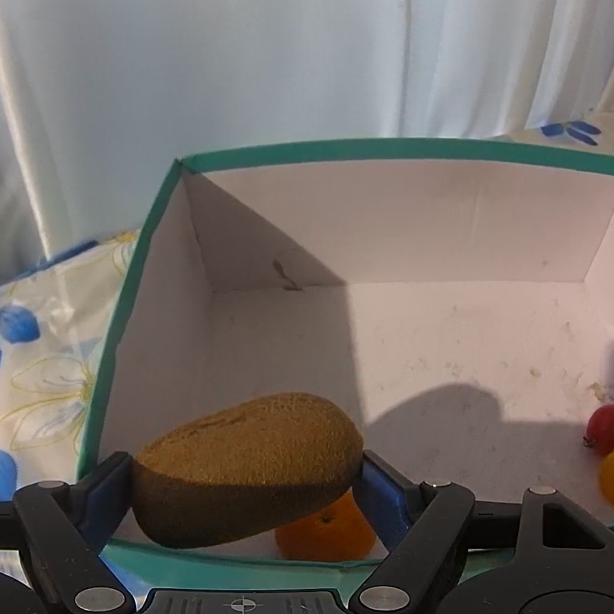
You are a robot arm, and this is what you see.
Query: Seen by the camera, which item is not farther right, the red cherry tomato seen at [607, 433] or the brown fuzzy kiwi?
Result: The brown fuzzy kiwi
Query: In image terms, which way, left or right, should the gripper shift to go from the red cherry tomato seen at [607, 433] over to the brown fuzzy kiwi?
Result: Left
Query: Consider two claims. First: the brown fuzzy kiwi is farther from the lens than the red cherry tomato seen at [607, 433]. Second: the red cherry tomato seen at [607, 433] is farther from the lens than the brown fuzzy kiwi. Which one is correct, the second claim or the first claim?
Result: The second claim
